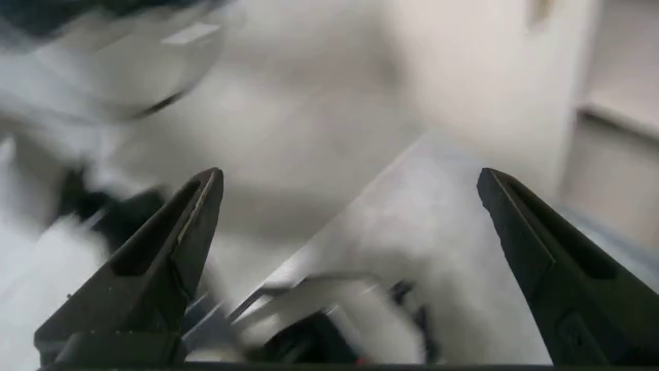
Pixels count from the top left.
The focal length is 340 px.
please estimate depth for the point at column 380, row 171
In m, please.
Its depth is about 1.00 metres.

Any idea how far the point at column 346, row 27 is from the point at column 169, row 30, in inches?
Around 13 inches.

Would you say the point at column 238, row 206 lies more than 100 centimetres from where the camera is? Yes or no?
no

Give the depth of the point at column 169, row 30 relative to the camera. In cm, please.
Around 55 centimetres.

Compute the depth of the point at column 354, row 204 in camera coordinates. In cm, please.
It's 98 centimetres away.

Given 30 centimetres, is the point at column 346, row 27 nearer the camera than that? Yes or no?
no

